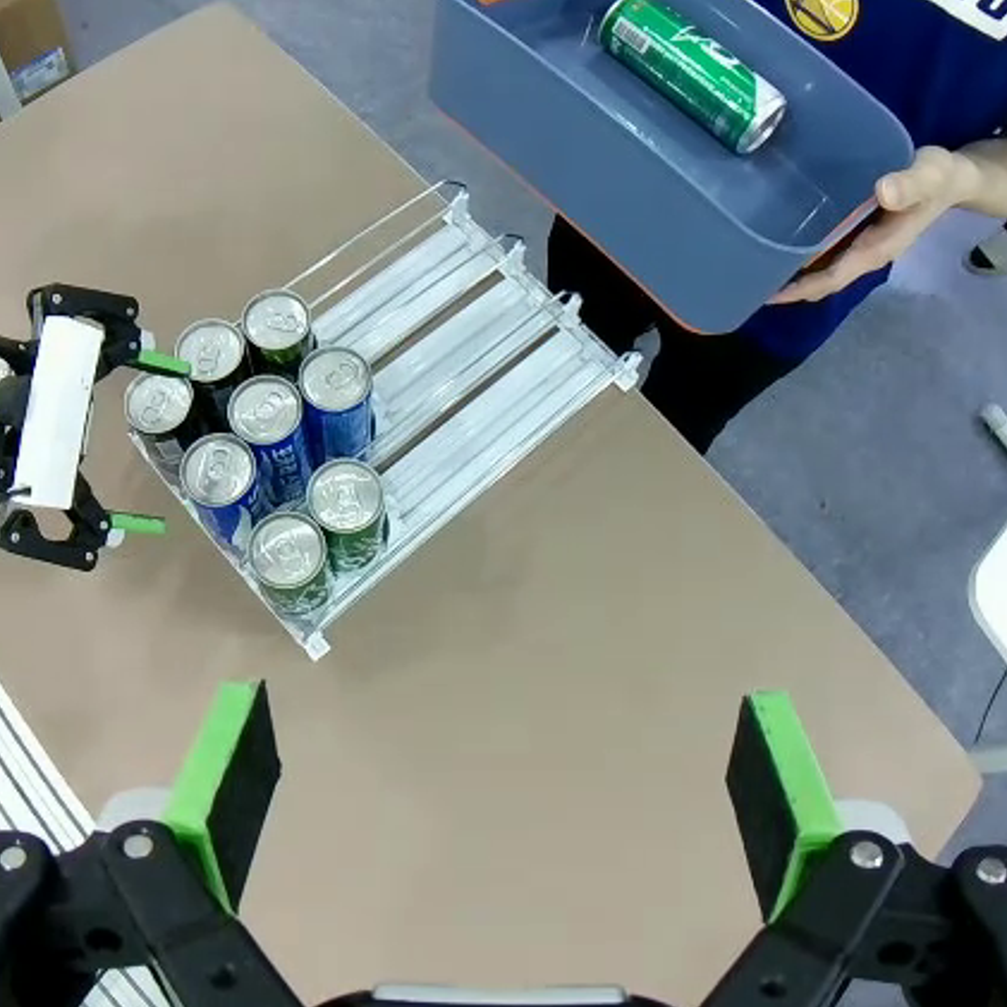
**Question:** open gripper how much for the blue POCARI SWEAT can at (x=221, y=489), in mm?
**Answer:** 47 mm.

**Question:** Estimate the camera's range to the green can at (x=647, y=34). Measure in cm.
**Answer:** 52.1 cm.

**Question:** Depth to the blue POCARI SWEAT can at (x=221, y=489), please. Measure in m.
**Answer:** 0.552 m.

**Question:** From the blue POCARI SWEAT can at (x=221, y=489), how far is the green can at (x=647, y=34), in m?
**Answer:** 0.419 m.

